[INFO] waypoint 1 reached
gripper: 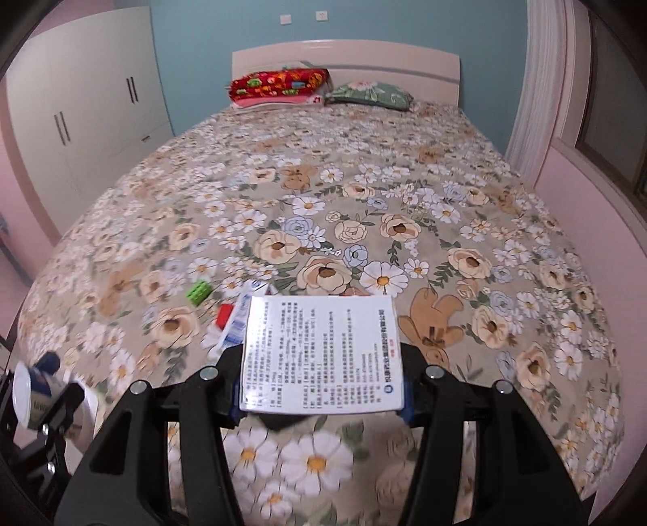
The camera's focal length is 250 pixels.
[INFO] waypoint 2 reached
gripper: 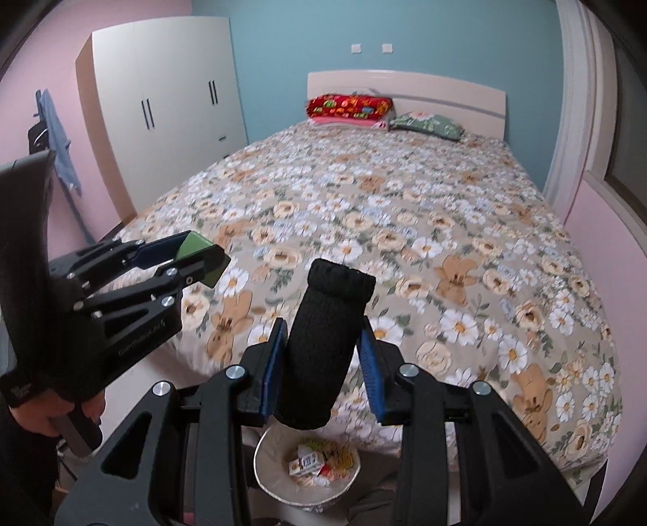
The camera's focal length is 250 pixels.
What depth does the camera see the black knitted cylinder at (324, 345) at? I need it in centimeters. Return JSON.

{"estimate_cm": 10.1}

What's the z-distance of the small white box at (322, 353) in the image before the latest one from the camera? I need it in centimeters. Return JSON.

{"estimate_cm": 7.8}

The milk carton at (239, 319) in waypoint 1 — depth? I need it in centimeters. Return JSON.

{"estimate_cm": 31.0}

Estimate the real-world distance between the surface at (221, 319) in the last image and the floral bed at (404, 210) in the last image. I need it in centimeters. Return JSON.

{"estimate_cm": 58.5}

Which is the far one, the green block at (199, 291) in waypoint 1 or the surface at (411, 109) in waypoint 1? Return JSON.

{"estimate": "surface at (411, 109) in waypoint 1"}

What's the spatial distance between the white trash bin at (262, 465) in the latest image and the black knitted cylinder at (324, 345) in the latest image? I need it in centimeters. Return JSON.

{"estimate_cm": 60.9}

